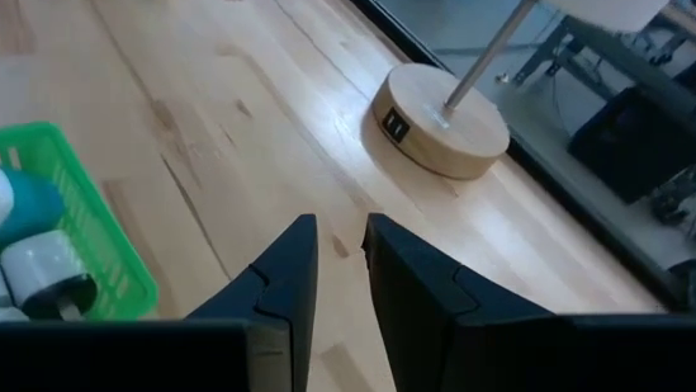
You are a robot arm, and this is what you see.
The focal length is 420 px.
The forward distance from the fingertips along the tool axis to the green tray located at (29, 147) is 9.5 centimeters.
Lining my fingers up with the green tray takes a sideways move of 14.9 centimeters to the left.
